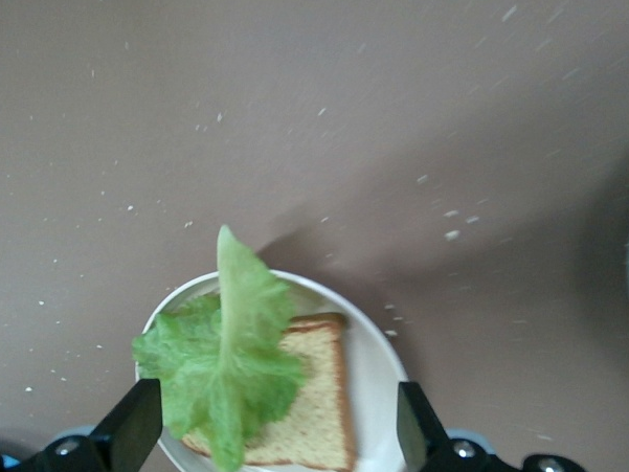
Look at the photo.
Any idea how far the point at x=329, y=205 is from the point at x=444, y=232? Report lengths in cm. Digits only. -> 7.3
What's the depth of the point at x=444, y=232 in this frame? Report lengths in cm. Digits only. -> 24.7
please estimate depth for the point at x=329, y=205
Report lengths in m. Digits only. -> 0.260
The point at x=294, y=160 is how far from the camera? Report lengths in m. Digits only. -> 0.258
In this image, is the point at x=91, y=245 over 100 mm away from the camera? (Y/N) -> Y
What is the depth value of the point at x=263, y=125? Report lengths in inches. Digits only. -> 10.1
